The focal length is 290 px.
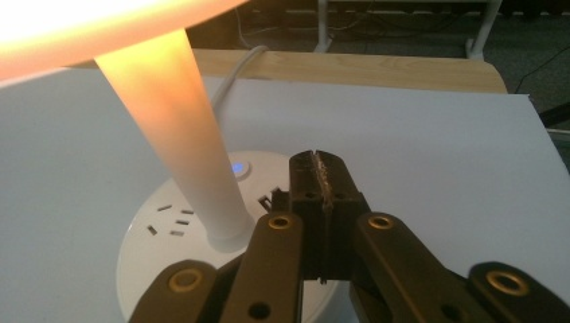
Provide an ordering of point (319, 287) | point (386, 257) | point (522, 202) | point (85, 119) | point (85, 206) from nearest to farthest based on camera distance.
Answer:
point (386, 257) → point (319, 287) → point (522, 202) → point (85, 206) → point (85, 119)

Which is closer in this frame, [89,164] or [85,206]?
[85,206]

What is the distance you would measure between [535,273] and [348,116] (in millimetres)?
155

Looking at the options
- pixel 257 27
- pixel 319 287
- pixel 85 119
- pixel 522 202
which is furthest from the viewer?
pixel 257 27

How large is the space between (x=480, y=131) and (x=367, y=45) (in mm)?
1606

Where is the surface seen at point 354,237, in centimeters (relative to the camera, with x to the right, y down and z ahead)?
(1.8, 1.9, 7.5)

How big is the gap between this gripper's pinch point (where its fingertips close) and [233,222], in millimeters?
39

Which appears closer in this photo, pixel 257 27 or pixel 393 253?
pixel 393 253

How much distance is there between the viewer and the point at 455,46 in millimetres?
1558

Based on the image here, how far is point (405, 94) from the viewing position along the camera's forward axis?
10.13 inches

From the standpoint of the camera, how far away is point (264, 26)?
1.859 metres

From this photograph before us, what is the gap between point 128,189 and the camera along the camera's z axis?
0.699 ft

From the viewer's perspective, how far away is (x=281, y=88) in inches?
11.18

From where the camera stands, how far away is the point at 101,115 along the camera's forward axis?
0.282 meters

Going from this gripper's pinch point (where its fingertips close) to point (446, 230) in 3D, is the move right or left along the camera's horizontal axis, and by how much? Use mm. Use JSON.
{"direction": "right", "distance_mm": 85}

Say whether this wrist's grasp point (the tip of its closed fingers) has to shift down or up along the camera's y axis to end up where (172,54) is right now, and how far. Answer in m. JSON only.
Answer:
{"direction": "up", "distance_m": 0.035}

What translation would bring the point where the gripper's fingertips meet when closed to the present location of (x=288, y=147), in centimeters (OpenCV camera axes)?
(-0.5, -2.0, 11.5)

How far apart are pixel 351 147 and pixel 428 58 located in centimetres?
19.2

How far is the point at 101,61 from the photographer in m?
0.069

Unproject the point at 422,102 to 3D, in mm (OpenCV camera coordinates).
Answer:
(119, -51, 248)

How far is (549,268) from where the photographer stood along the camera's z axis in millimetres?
149

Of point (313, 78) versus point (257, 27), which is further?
point (257, 27)

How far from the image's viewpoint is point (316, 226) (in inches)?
3.10

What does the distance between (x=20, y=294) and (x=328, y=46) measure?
5.670 feet

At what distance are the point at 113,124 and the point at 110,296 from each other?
0.167 metres

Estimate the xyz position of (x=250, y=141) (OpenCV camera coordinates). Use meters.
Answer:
(-0.027, -0.016, 0.235)
